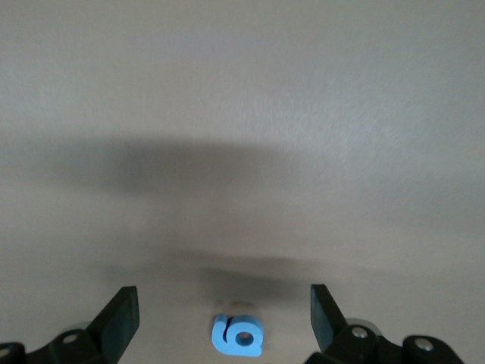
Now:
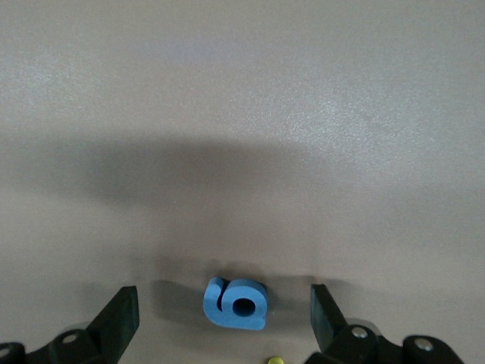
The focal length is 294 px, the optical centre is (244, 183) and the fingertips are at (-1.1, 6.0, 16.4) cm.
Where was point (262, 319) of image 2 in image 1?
[259, 347]
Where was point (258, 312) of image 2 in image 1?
[256, 341]
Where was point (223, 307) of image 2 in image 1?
[227, 339]
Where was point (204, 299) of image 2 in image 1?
[212, 332]
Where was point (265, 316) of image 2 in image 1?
[262, 345]
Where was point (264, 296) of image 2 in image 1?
[261, 329]
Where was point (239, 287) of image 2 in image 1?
[240, 323]
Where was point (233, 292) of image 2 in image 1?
[235, 327]
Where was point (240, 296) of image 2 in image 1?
[241, 330]
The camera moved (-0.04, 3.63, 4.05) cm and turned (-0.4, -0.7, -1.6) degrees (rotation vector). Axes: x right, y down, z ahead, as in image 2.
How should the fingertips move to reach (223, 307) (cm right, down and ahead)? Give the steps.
Match in image 1: (227, 339)
Lens distortion: small
With the camera's turn undone = (227, 339) rotated by (0.4, 0.7, 1.6) degrees = (226, 336)
Parallax in y = 336 - 307 = 29 px
Pixels from centre = 336 - 183 = 153 px
Depth = (focal length * move down - pixels from centre * move ahead) / parallax = (294 * 3.63 - 153 * 4.05) / 29 = (1067.22 - 619.65) / 29 = 447.57 / 29 = 15.4 cm
Right of the camera = (x - centre x) * depth / focal length = (223 - 244) * 15.4 / 294 = -1.1 cm
Down from the camera = (y - centre y) * depth / focal length = (307 - 183) * 15.4 / 294 = 6.5 cm
From the fingertips = (right, down, depth) - fingertips = (-1.1, 6.5, 15.4) - (-1.1, 6.0, 16.4) = (0.0, 0.5, -1.0) cm
Between the fingers? yes
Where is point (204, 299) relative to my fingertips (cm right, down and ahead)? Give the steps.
Match in image 1: (212, 332)
Lens distortion: small, but the parallax is too slight for a reliable depth
Depth: about 14.8 cm
Right of the camera = (x - centre x) * depth / focal length = (204 - 244) * 14.8 / 294 = -2.0 cm
Down from the camera = (y - centre y) * depth / focal length = (299 - 183) * 14.8 / 294 = 5.8 cm
From the fingertips = (right, down, depth) - fingertips = (-2.0, 5.8, 14.8) - (-1.1, 6.0, 16.4) = (-0.9, -0.2, -1.6) cm
Between the fingers? yes
